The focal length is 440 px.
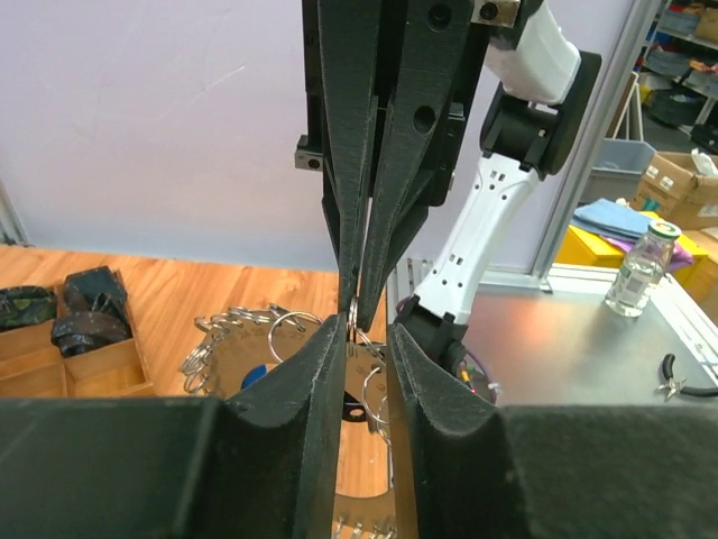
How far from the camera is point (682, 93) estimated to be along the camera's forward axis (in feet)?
14.551

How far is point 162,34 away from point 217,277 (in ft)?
1.265

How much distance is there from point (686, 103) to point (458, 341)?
517.8 centimetres

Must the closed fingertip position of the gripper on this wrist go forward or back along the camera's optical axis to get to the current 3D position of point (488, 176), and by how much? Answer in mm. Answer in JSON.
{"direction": "forward", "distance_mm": 349}

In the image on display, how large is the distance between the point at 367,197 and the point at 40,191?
0.871 meters

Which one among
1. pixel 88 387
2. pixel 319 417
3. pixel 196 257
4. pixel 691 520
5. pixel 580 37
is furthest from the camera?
pixel 196 257

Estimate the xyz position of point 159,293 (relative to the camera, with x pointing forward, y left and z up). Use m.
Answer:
(0.725, 0.343, -0.034)

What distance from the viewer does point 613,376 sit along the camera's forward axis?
2.173 feet

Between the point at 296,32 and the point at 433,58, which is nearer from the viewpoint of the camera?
the point at 433,58

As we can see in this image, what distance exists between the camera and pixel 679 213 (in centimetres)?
140.7

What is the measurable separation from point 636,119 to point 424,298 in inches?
148.28

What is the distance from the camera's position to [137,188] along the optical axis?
2.569 ft

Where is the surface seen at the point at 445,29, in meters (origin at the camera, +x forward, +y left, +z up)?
(0.145, -0.027, 0.081)

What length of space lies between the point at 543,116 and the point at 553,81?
56 millimetres

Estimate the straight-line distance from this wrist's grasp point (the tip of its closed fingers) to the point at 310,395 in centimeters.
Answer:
6.8

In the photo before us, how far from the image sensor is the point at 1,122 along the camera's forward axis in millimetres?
719

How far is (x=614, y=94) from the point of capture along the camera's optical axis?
2.143 ft

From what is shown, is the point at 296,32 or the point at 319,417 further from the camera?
the point at 296,32

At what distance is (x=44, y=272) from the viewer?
0.741 meters

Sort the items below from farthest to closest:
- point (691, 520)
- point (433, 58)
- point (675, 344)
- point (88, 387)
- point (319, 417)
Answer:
point (675, 344)
point (88, 387)
point (433, 58)
point (319, 417)
point (691, 520)

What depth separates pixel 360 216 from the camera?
16.5cm

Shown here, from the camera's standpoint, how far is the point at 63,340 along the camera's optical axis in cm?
53.1

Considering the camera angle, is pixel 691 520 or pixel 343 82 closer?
pixel 691 520

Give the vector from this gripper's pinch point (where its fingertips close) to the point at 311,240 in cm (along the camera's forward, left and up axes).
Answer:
(69.2, 10.4, 8.1)

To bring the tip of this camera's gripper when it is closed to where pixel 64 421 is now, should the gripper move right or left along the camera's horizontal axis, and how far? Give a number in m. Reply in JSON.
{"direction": "left", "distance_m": 0.023}

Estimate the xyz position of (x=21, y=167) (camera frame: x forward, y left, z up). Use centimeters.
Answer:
(76.6, 60.9, 18.7)

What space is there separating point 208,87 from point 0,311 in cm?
42.8
